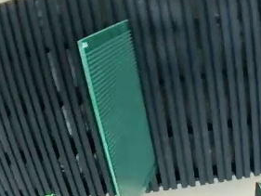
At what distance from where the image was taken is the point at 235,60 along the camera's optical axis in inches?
9.51

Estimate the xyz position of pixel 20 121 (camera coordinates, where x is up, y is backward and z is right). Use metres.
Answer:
(-0.019, -0.273, -0.092)

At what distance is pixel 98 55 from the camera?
0.187 metres

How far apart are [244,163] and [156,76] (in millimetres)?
106

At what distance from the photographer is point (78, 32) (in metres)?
0.243

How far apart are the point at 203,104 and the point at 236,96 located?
2.6cm

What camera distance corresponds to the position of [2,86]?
263 millimetres

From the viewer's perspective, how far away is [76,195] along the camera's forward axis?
28.9 centimetres

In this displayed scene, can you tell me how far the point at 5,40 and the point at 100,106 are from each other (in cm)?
11.7

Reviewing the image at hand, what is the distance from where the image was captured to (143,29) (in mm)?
241

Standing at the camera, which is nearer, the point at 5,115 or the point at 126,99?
the point at 126,99

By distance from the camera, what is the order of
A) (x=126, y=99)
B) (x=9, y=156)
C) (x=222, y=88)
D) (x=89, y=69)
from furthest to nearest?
(x=9, y=156) > (x=222, y=88) > (x=126, y=99) > (x=89, y=69)

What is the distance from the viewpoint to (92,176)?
28.3 centimetres

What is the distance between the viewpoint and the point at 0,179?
0.296 m

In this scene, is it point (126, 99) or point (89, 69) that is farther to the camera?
point (126, 99)

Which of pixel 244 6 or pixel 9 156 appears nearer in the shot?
pixel 244 6

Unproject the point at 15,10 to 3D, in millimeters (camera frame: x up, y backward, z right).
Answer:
(66, -241, -88)

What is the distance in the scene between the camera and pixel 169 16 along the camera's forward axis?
0.236 m

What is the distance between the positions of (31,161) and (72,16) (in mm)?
128

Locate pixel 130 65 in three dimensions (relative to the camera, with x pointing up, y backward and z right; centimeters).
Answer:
(2.3, -23.7, 0.0)

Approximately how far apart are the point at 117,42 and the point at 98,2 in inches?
1.57

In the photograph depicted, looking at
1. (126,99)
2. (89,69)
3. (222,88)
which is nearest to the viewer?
(89,69)

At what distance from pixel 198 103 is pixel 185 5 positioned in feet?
0.247
